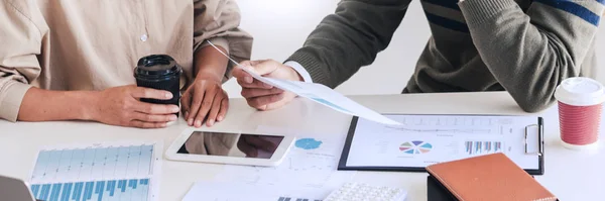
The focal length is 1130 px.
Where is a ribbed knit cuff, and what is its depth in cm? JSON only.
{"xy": [313, 67], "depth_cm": 212.5}
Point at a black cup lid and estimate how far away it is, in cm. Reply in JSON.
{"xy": [156, 67], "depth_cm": 193.5}
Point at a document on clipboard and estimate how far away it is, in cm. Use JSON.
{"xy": [441, 140], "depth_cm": 181.5}
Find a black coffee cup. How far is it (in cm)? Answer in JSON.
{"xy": [159, 77], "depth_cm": 191.9}
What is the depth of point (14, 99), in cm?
199.2
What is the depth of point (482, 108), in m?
1.960
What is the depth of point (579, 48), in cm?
195.8
